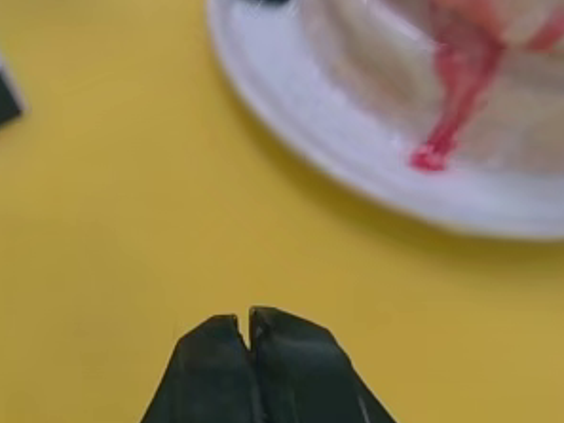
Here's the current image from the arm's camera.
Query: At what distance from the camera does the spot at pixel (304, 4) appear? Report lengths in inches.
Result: approx. 6.7 inches
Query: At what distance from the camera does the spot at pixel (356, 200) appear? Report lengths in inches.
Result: approx. 6.3 inches
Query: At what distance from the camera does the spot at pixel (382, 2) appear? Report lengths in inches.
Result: approx. 6.0 inches
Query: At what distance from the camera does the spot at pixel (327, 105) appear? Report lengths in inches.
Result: approx. 6.3 inches
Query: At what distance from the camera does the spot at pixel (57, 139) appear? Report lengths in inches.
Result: approx. 5.9 inches
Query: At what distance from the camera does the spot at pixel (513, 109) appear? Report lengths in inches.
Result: approx. 5.9 inches
